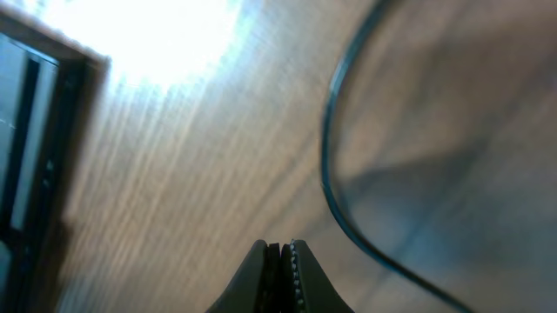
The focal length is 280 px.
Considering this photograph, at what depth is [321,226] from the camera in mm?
167

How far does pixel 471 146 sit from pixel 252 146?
0.374 feet

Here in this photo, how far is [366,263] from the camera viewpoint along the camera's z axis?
0.174 m

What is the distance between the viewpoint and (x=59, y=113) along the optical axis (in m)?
0.144

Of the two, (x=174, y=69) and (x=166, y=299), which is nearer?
(x=174, y=69)

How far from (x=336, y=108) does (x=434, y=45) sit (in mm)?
53

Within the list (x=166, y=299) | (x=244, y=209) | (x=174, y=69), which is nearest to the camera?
(x=174, y=69)

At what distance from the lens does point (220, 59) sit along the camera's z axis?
0.138 m

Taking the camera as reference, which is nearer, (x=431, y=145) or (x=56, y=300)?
(x=431, y=145)

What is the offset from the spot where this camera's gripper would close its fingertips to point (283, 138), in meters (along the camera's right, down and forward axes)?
(0.002, -0.043, 0.055)

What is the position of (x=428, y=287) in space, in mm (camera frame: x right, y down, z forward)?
(94, 83, 178)

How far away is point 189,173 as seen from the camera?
160 mm

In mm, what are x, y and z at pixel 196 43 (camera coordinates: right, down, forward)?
(-41, -55, 136)

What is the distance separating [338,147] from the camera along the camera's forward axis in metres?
0.150

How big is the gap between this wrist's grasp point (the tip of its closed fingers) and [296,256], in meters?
0.016

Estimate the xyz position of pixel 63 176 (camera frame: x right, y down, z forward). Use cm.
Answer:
(-12.8, 1.1, 16.6)

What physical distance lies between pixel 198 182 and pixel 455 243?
155mm

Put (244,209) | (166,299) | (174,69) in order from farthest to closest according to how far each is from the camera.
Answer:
1. (166,299)
2. (244,209)
3. (174,69)

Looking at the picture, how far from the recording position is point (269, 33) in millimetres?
132

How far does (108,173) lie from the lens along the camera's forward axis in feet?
0.536

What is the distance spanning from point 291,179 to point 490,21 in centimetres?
11.9

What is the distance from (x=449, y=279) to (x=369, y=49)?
0.148 metres

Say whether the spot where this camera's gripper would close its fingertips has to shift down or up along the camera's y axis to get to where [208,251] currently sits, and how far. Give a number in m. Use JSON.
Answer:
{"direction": "down", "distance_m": 0.026}

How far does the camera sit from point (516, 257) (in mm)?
167

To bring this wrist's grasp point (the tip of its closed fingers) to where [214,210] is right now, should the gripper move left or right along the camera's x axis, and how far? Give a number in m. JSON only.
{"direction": "left", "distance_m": 0.038}

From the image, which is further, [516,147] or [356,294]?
[356,294]
